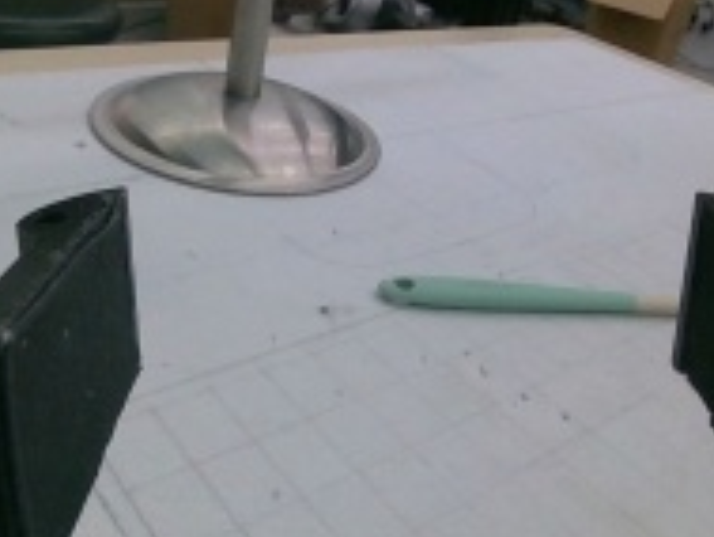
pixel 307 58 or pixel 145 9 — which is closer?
pixel 307 58

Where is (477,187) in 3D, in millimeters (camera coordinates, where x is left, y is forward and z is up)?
(-61, 416, 42)

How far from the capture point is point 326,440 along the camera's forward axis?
0.244 m

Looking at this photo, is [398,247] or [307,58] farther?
[307,58]

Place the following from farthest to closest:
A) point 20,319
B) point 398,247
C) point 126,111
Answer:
point 126,111, point 398,247, point 20,319

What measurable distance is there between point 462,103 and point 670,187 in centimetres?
13.6

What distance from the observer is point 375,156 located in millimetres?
420

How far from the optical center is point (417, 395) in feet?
0.883

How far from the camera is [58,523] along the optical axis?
0.255 feet

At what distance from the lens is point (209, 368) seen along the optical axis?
260 mm

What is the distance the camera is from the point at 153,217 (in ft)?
1.087

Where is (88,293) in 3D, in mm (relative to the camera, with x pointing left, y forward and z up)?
(28, 85, -3)

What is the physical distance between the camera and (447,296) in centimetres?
31.4

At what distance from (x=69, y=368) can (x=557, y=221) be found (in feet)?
1.131

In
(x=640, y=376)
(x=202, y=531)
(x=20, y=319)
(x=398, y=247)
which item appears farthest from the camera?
(x=398, y=247)

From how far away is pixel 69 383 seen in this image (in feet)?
0.263

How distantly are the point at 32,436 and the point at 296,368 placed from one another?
0.647ft

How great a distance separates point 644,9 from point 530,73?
2489mm

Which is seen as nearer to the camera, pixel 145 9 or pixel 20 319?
pixel 20 319

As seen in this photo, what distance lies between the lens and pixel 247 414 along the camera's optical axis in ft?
0.806

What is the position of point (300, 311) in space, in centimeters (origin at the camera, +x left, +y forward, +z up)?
(2.1, 29.5, -1.5)

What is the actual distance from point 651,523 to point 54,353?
0.210 m

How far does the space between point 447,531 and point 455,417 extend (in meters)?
0.046
